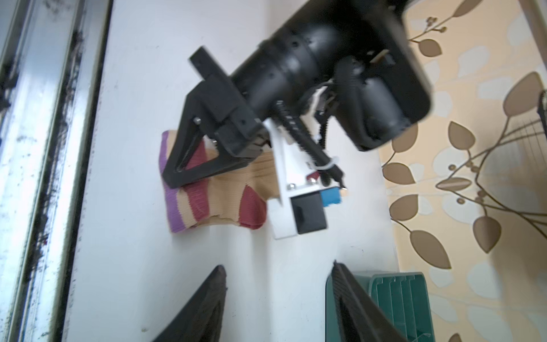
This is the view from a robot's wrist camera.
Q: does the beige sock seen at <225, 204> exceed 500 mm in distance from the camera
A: no
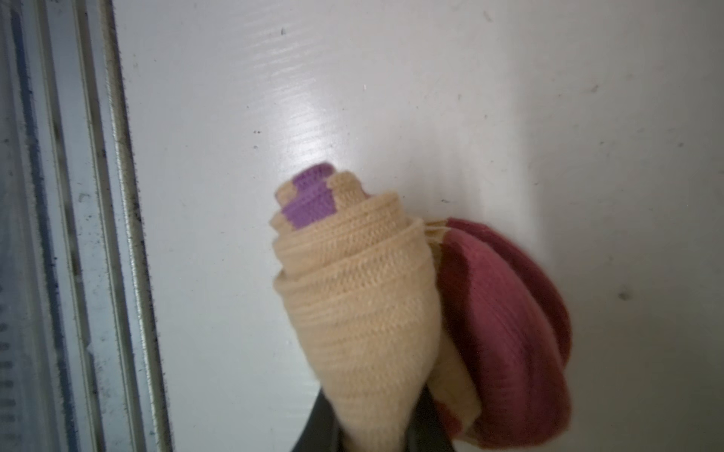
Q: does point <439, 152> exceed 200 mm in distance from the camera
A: no
